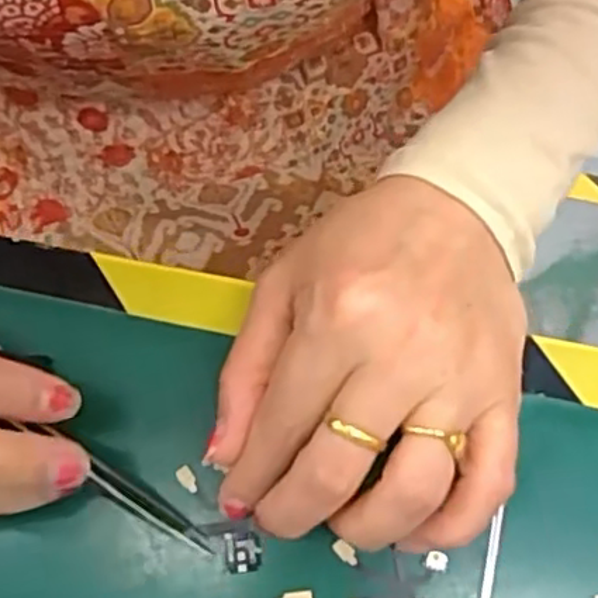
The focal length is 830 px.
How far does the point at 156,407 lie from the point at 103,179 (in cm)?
15.0

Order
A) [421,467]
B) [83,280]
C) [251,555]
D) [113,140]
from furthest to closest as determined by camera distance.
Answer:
1. [113,140]
2. [83,280]
3. [251,555]
4. [421,467]

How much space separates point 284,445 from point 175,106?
0.643 ft

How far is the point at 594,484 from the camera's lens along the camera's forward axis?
25.3cm

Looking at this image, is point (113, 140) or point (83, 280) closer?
point (83, 280)

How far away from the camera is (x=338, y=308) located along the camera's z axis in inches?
8.63

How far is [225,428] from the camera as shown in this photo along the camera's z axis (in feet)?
0.793

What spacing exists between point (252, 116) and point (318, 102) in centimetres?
3.2

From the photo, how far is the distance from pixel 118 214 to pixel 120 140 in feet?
0.134

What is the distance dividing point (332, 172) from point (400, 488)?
0.223m

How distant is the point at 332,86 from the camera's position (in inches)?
15.16

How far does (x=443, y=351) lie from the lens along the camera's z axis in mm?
221

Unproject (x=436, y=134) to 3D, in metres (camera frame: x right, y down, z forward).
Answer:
(0.045, -0.054, 0.272)

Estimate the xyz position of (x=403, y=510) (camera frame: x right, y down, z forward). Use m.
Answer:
(0.027, 0.055, 0.213)

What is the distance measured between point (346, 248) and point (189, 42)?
93 mm

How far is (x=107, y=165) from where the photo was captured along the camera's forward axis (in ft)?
1.267

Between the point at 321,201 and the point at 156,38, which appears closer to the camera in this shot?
the point at 156,38

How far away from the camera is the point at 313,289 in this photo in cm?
22.7

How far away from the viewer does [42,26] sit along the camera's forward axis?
10.14 inches

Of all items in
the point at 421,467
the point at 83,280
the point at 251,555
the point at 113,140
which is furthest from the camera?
the point at 113,140

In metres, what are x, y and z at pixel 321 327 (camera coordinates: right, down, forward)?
(0.006, 0.008, 0.222)

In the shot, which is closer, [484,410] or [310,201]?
[484,410]

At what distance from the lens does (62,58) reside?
0.285 metres
